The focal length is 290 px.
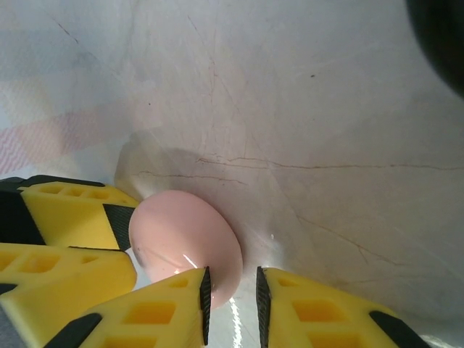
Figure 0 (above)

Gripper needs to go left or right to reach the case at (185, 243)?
left
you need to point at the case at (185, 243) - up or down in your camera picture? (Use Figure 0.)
up
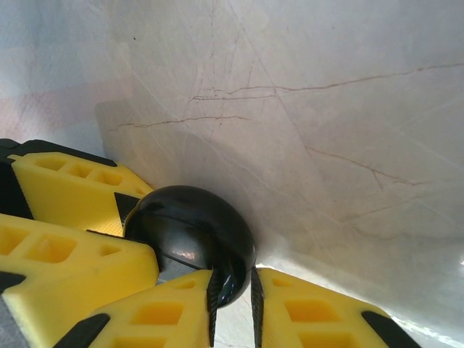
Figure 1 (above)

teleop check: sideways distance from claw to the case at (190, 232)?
1.4 cm left
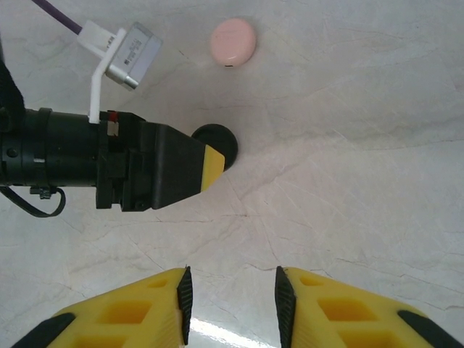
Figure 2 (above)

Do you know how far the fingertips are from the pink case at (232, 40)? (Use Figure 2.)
25.6 cm
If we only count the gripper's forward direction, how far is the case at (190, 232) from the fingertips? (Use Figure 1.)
0.6 cm
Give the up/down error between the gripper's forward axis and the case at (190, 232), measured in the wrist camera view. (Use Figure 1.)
1.6 cm up
